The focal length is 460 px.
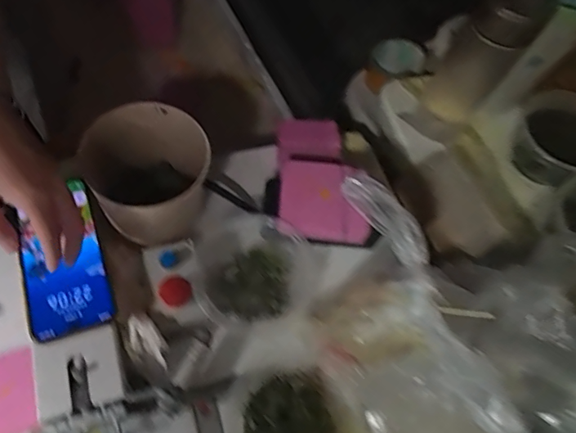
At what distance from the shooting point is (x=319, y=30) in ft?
3.053

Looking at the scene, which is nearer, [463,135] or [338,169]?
[338,169]

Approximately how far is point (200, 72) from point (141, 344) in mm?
504

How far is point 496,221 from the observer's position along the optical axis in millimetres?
561

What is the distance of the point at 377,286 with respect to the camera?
414 millimetres

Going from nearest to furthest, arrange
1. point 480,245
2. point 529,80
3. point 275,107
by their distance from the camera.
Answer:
1. point 480,245
2. point 529,80
3. point 275,107

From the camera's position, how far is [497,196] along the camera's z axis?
1.913 feet

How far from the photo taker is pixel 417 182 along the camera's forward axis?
593mm

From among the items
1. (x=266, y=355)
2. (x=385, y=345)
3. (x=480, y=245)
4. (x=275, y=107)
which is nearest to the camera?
(x=385, y=345)

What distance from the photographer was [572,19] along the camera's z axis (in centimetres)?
50.0

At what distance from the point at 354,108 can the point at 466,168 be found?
0.203 metres

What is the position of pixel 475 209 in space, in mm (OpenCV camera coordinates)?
(213, -9, 562)

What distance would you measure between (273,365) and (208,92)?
1.591 feet

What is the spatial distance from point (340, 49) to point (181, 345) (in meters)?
0.680

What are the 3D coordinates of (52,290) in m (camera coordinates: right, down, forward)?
(-0.214, 0.068, 0.403)

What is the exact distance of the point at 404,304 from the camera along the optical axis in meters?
0.387

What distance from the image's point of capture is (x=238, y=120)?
2.437 ft

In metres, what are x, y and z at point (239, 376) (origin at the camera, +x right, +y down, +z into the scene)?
(-0.047, 0.153, 0.445)

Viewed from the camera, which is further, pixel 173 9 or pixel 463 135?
pixel 173 9

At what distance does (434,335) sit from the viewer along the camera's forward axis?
37.0cm

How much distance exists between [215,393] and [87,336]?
0.130 metres

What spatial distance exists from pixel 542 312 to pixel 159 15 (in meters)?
0.705

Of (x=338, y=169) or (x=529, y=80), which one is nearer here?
(x=338, y=169)
